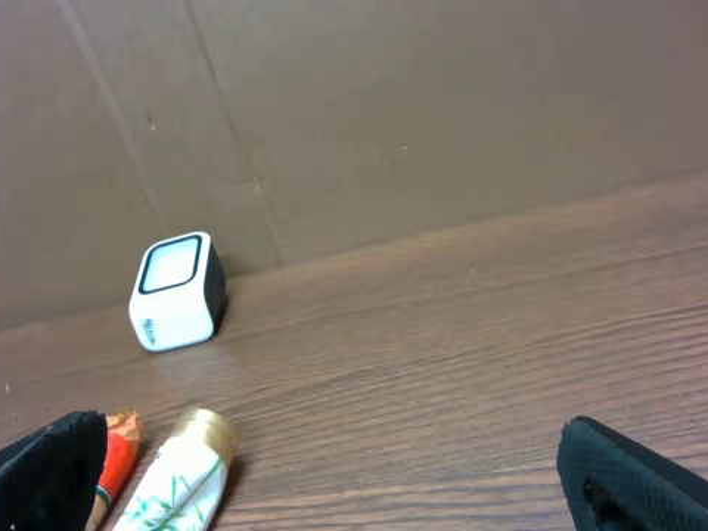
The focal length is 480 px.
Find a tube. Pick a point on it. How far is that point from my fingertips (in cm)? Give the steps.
Where the fingertips would meet: pixel (330, 439), depth ≈ 9.5 cm
Tube: pixel (177, 496), depth ≈ 28.5 cm
Ahead = object depth - fingertip depth = 28.5 - 9.5 = 19.0 cm
Right of the fingertips ≈ -9.2 cm
Down from the fingertips ≈ 10.5 cm
Distance = √(ahead² + right² + down²) = √(19.0² + (-9.2)² + 10.5²) = 23.6 cm
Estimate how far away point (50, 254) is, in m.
0.698
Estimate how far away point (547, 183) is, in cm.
59.4
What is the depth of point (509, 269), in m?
0.489
